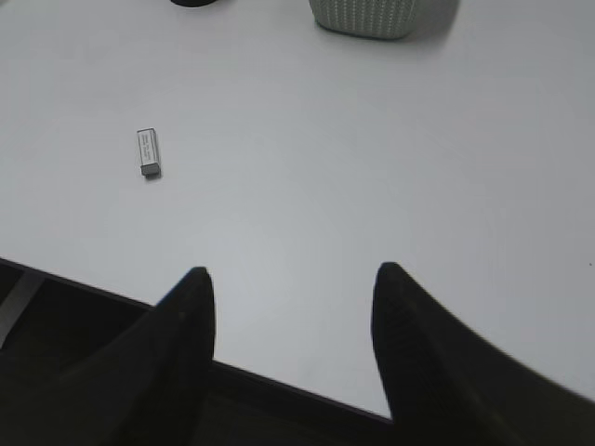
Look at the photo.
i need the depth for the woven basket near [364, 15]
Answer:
49.6 cm
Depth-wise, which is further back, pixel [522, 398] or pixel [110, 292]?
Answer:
pixel [110, 292]
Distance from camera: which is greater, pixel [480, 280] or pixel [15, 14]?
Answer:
pixel [15, 14]
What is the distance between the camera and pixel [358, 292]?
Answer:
35.5 cm
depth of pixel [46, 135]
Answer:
46.0 cm
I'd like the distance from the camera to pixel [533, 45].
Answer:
51.1 cm
